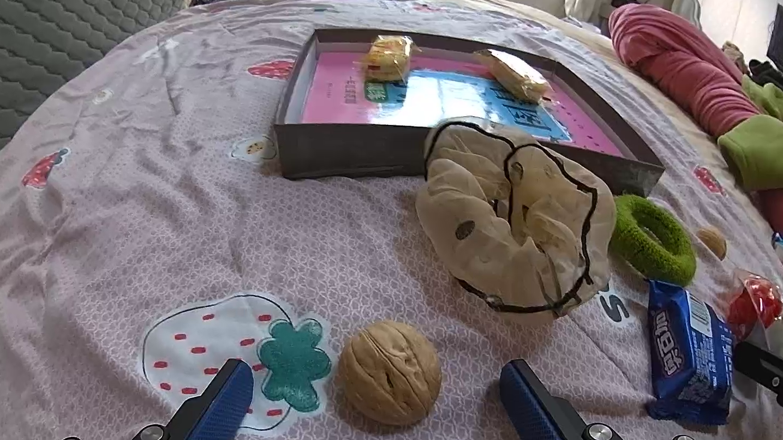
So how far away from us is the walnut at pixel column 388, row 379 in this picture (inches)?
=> roughly 4 in
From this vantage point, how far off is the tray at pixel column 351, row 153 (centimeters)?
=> roughly 18 cm
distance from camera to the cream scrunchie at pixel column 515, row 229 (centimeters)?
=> roughly 13 cm
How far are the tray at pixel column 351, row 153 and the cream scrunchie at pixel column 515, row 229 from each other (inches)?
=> roughly 4 in
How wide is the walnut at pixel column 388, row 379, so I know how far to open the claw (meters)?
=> roughly 0.03 m
